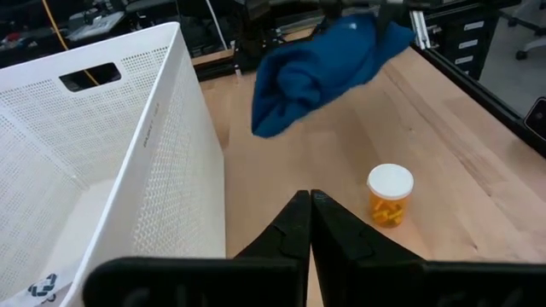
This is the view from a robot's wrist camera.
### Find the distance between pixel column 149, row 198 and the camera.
6.8 inches

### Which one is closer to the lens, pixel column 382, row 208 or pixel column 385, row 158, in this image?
pixel column 382, row 208

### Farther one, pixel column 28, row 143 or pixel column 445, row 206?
pixel column 28, row 143

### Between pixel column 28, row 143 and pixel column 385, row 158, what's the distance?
20.9 inches

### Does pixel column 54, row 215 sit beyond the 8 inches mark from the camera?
yes

